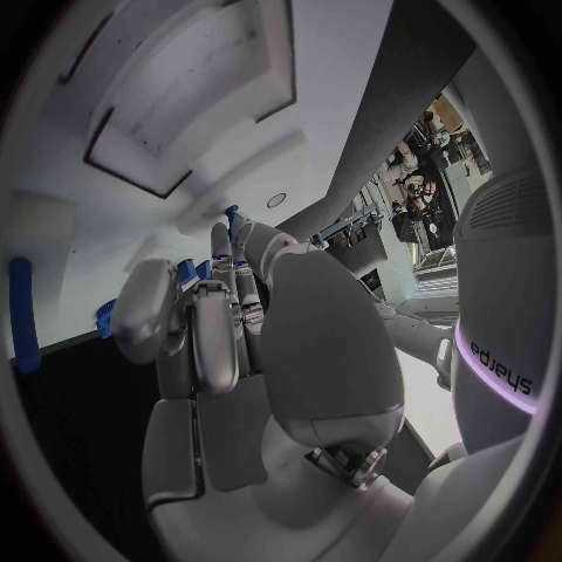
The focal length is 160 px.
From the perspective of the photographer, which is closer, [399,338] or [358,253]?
[399,338]

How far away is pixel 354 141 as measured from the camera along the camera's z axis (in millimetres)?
138

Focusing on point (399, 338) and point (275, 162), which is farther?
point (399, 338)

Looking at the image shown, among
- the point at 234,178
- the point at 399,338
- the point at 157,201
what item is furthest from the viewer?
the point at 399,338

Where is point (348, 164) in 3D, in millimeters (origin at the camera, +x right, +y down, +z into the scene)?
(101, -131, 187)

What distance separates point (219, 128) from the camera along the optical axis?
46 millimetres

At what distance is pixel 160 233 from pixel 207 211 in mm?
41

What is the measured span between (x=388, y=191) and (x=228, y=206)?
3207mm

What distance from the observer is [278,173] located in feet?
0.386

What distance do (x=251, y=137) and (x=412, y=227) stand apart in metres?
3.264

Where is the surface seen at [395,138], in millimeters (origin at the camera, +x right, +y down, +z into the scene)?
(173, -166, 155)

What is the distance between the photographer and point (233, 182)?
0.326 feet

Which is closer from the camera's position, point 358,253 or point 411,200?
point 358,253

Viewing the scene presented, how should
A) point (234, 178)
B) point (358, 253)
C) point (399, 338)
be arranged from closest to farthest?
point (234, 178) < point (399, 338) < point (358, 253)

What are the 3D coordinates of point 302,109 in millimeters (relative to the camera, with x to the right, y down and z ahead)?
(16, -83, 73)

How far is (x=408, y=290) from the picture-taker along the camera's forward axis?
9.001ft

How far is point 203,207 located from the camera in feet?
0.347

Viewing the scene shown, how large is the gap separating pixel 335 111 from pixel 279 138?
0.046m

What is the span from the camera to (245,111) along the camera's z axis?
4.5cm

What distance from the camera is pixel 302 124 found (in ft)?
0.280

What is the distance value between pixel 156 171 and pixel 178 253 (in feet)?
0.370

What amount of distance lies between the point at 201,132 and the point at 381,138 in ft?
0.725

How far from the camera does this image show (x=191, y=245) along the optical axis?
0.145 m
